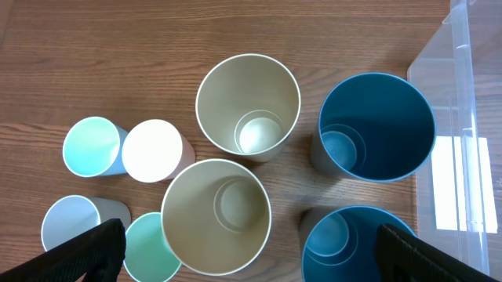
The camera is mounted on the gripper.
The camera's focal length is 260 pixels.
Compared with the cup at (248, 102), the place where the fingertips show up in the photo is lower.
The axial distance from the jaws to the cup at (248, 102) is 0.244 metres.
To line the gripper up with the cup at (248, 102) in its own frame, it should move 0.005 metres to the left and 0.026 metres down.
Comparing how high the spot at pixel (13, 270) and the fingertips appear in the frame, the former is lower.
